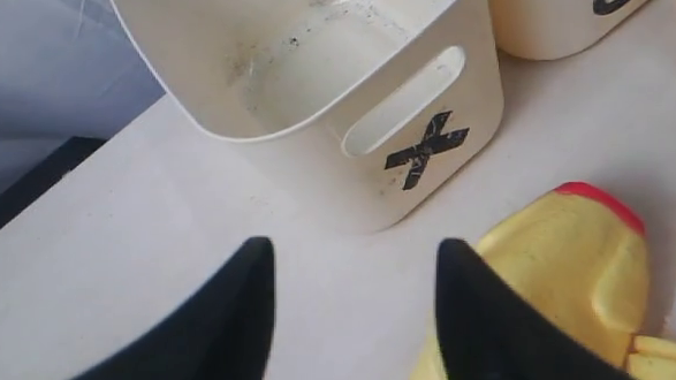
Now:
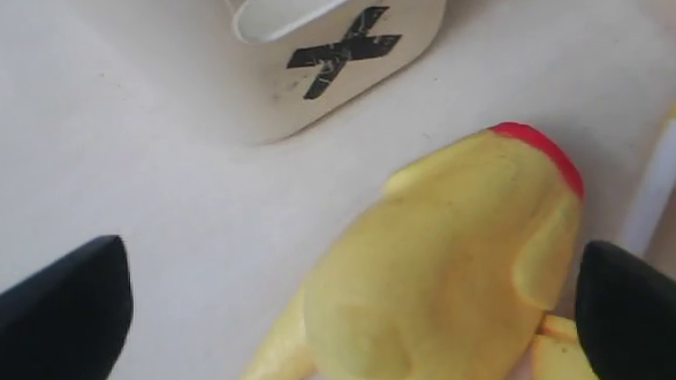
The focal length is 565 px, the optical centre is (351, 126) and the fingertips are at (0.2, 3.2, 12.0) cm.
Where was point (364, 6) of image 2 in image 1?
[432, 114]
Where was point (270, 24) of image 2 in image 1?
[367, 142]
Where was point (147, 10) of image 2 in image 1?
[285, 150]
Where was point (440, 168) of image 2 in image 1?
[516, 227]
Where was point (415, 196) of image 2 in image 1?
[499, 251]
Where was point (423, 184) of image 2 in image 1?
[504, 241]
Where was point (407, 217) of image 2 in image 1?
[494, 267]
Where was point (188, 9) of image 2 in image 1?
[310, 145]
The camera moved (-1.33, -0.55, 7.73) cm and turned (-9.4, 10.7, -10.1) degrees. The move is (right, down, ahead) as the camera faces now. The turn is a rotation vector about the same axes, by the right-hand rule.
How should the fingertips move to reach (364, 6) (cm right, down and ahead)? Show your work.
Match in image 1: (432, 114)
Lens distortion: small
Corrected for the turn = (432, 114) rotated by (9.4, -10.7, 10.1) degrees = (336, 26)
Parallax in x = 336 − 364 = -28 px
Pixels from centre = 336 − 351 = -15 px
Depth = (focal length × move right − pixels from centre × move ahead) / parallax = (565 × (-1.33) − (-15) × 7.73) / (-28) = (-751.45 − (-115.95)) / (-28) = -635.5 / (-28) = 22.7 cm
Right of the camera = (x − centre x) × depth / focal length = (364 − 351) × 22.7 / 565 = 0.5 cm
Down from the camera = (y − centre y) × depth / focal length = (6 − 126) × 22.7 / 565 = -4.8 cm
From the fingertips = (right, down, depth) − fingertips = (0.5, -4.8, 22.7) − (0.2, 3.2, 12.0) = (0.3, -8.0, 10.7) cm
Would the fingertips close on that exact spot? no
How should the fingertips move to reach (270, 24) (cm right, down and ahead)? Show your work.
Match in image 1: (367, 142)
Lens distortion: small, but there's too little parallax to triangulate reliably
Estimated depth ≈ 32.8 cm
Right of the camera = (x − centre x) × depth / focal length = (270 − 351) × 32.8 / 565 = -4.7 cm
Down from the camera = (y − centre y) × depth / focal length = (24 − 126) × 32.8 / 565 = -5.9 cm
From the fingertips = (right, down, depth) − fingertips = (-4.7, -5.9, 32.8) − (0.2, 3.2, 12.0) = (-4.9, -9.1, 20.8) cm
Would the fingertips close on that exact spot? no
